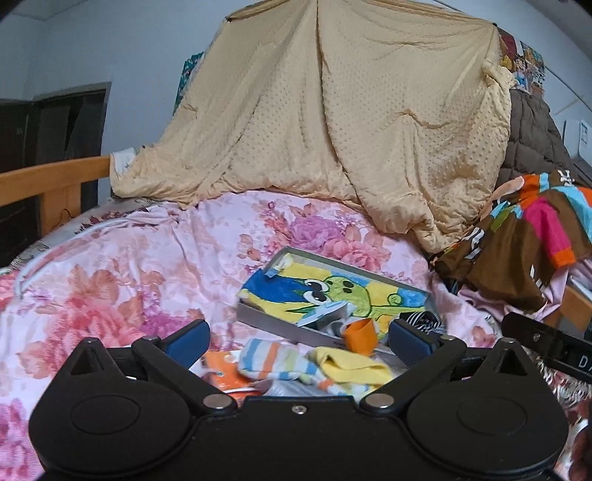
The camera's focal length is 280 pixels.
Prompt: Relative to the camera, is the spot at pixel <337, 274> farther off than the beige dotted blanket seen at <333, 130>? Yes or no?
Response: no

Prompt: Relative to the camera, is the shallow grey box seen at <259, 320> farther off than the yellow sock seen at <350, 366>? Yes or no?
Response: yes

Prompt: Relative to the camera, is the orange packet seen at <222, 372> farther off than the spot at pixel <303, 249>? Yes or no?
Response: no

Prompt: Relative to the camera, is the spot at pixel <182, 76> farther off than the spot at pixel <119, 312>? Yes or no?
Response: yes

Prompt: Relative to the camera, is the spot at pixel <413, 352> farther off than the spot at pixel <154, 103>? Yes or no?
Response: no

